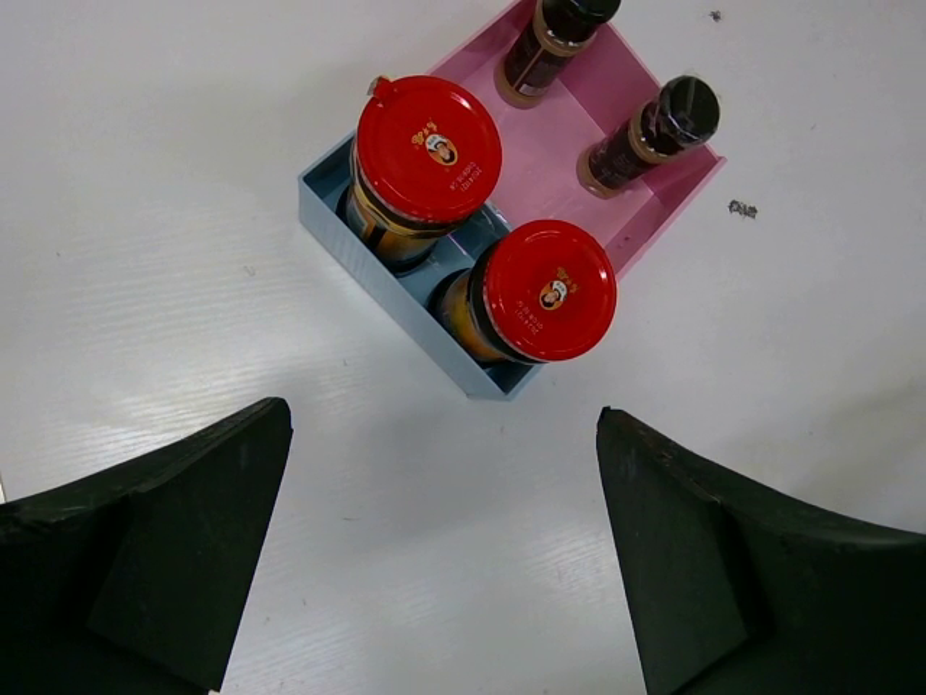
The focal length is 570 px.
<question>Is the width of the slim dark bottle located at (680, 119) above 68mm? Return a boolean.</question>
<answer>false</answer>
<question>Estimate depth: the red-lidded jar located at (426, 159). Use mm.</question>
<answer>245mm</answer>
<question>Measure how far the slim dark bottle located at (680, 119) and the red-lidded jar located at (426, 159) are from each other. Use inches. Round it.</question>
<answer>7in</answer>
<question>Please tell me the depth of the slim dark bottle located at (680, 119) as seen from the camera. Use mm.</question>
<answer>325mm</answer>
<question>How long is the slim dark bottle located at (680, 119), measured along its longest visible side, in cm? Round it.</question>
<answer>11cm</answer>
